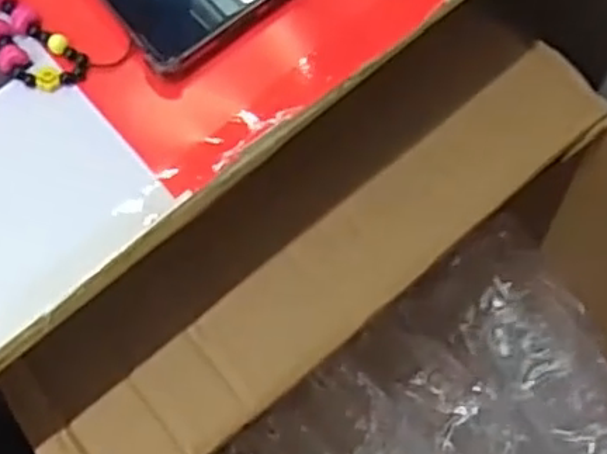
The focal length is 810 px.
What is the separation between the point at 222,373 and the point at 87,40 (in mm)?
176

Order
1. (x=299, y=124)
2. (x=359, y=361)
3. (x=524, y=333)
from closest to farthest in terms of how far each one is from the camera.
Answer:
(x=299, y=124)
(x=524, y=333)
(x=359, y=361)

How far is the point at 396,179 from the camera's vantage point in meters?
0.442

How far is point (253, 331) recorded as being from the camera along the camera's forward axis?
413 mm

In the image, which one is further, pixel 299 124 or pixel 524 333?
pixel 524 333

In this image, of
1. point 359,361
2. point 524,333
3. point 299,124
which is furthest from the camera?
point 359,361

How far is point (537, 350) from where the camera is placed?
1.966 ft

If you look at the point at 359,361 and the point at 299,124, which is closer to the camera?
the point at 299,124

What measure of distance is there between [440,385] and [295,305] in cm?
28.4

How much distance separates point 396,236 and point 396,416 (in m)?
0.271

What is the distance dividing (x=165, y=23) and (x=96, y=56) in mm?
60

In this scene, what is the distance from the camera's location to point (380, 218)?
436 millimetres

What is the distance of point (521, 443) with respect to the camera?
2.137 ft

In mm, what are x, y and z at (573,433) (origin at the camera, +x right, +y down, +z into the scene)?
(194, 150, 606)

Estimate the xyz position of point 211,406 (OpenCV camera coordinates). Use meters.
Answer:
(-0.046, 0.089, 0.398)

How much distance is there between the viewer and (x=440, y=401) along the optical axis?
66.1 centimetres

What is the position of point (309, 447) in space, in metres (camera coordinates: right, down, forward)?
(0.004, 0.175, 0.642)

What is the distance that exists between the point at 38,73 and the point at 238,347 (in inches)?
6.74

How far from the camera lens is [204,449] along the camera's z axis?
0.391 m

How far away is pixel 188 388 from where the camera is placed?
39.9cm

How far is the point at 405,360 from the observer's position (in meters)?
0.673

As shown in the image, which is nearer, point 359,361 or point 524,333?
point 524,333
